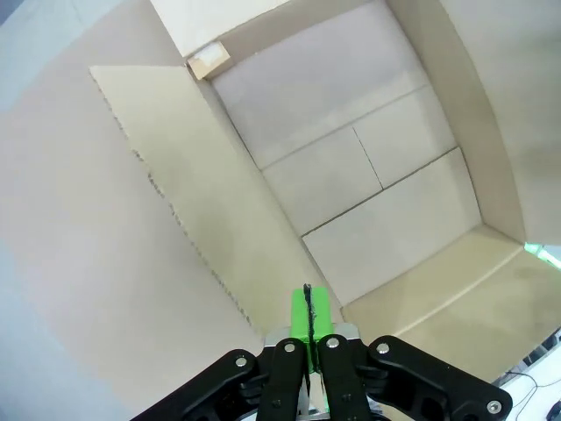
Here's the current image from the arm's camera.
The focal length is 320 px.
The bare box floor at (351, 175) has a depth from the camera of 38.1 centimeters.
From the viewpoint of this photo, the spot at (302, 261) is 32.5 centimeters away.
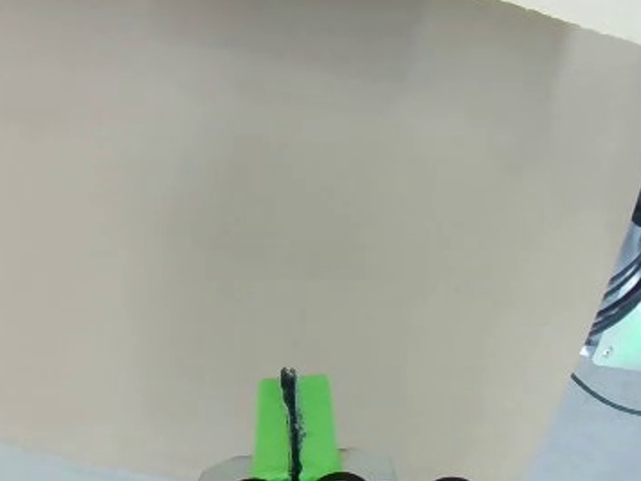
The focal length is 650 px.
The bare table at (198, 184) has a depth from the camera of 36.2 centimeters.
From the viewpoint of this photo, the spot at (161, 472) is 43.8 centimeters away.
